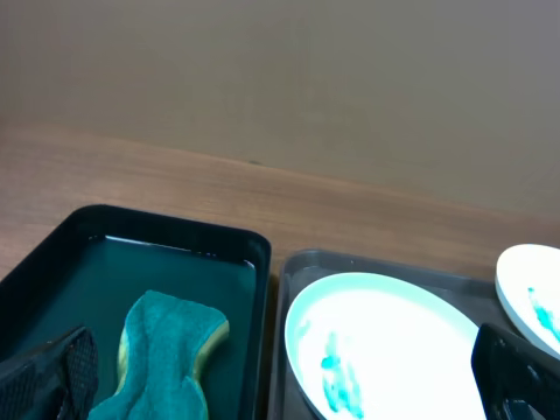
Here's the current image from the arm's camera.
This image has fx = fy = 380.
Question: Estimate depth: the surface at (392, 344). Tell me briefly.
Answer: Depth: 13.2 in.

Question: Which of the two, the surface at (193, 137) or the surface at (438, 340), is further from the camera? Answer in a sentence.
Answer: The surface at (193, 137) is the more distant one.

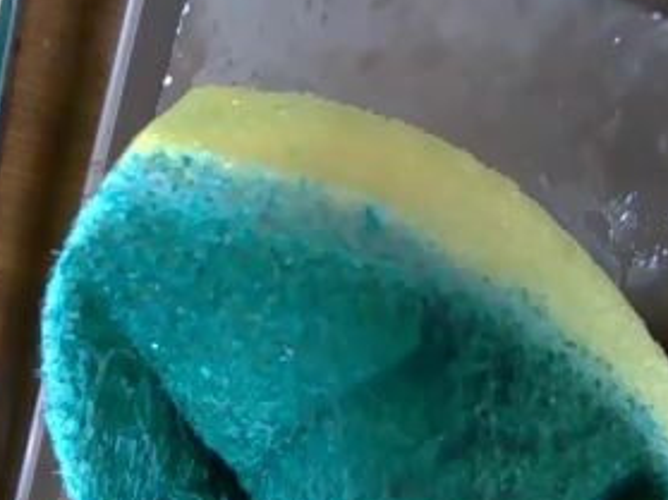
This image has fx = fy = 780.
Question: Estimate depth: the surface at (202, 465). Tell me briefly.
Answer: Depth: 2.9 in.

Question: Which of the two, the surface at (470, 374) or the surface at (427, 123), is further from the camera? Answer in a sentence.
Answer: The surface at (427, 123) is the more distant one.

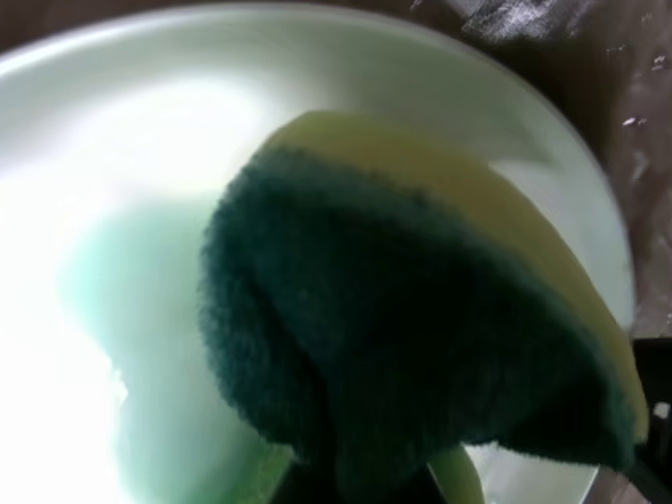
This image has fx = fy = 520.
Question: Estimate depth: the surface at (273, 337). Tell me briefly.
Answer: Depth: 3.0 in.

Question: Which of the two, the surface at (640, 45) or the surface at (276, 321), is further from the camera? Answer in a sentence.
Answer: The surface at (640, 45) is the more distant one.

